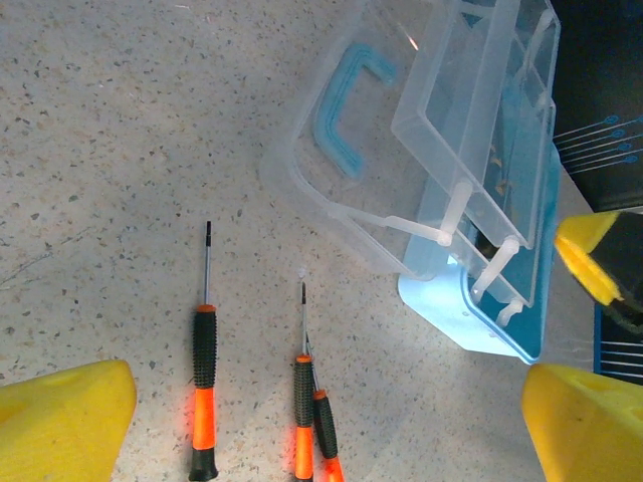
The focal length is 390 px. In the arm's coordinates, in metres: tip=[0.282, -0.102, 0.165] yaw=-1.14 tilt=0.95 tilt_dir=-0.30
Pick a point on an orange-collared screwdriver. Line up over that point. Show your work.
Orange-collared screwdriver: at (323, 414)
Going straight down, the gripper lands at: (131, 343)
Offset right in the image: about 0.127 m
Offset up in the image: about -0.053 m
Image right, in the arm's axes = (cos(yaw), sin(yaw)) = (cos(-1.14), sin(-1.14)) = (0.418, -0.909)
Image up, in the arm's axes = (-sin(yaw), cos(yaw)) = (0.909, 0.418)
Move = offset right * image right + offset up * image up = 0.127 * (0.418, -0.909) + (-0.053) * (0.909, 0.418) = (0.005, -0.138) m
New position = tip + move = (0.282, -0.102) + (0.005, -0.138) = (0.287, -0.240) m
Distance to move = sqrt(0.005^2 + (-0.138)^2) = 0.138 m
Lined up before the move (within 0.02 m)? 0.138 >= 0.02, so no
